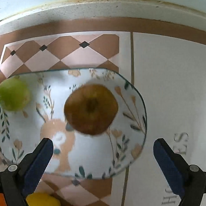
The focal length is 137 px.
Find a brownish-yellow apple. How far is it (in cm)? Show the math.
Pixel: (91, 109)
Edge pixels: (75, 129), (106, 88)
Size in pixels = sqrt((106 - 75)^2 + (129 - 88)^2) = 51 px
True size: about 6.0 cm
Distance from the camera = focal length * true size / size in pixels = 137 * 6.0 / 51 = 16.1 cm
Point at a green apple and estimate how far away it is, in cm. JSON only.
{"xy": [13, 94], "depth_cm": 16.7}
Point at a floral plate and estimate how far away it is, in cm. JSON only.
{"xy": [94, 159], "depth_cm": 19.1}
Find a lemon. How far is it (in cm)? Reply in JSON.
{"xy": [42, 205], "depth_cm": 15.4}
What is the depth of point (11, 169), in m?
0.063
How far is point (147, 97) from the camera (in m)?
0.204
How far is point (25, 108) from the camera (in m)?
0.213
